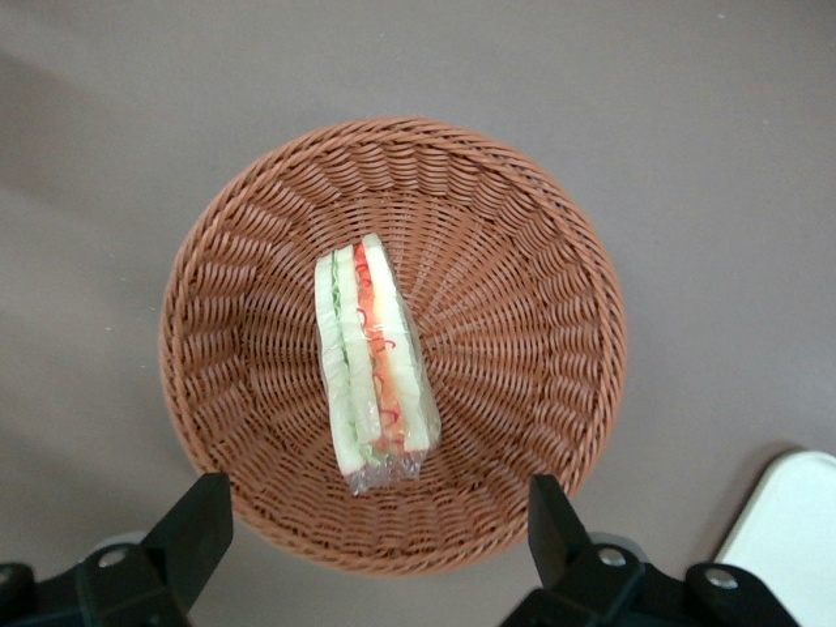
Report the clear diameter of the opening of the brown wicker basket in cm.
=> 27.2
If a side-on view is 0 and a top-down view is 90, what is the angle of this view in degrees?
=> 84
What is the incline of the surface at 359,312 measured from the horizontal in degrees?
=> 32
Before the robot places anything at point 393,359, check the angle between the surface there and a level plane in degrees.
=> 32
